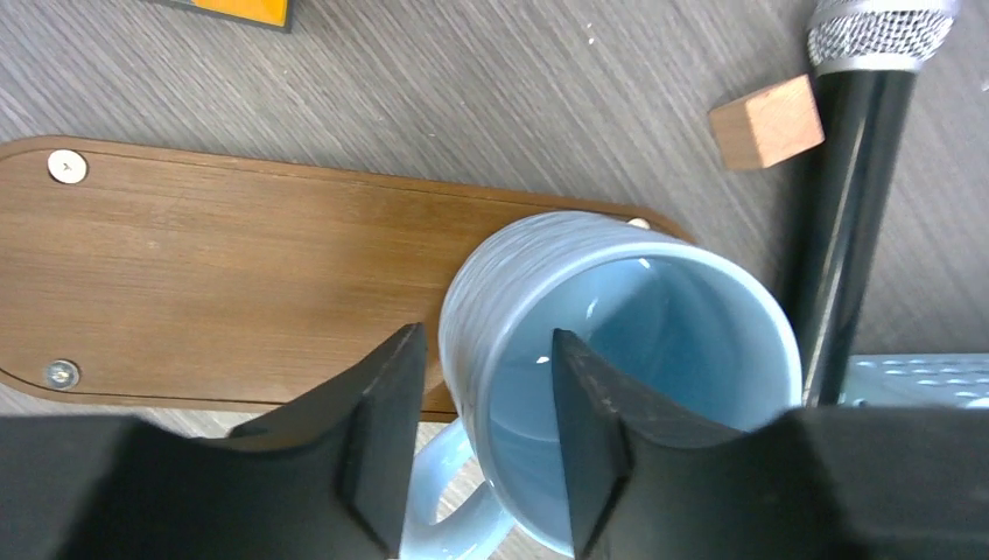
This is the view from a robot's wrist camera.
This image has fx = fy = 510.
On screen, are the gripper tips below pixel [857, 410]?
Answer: no
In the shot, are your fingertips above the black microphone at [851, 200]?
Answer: no
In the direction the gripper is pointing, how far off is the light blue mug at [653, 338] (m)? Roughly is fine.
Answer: 0.03 meters
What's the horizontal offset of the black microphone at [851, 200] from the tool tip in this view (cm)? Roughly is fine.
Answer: right 16 centimeters
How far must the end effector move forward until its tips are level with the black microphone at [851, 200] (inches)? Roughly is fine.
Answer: 3 inches
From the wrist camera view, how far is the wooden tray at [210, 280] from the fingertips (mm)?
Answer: 116 millimeters
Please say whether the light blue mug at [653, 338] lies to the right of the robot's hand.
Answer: yes
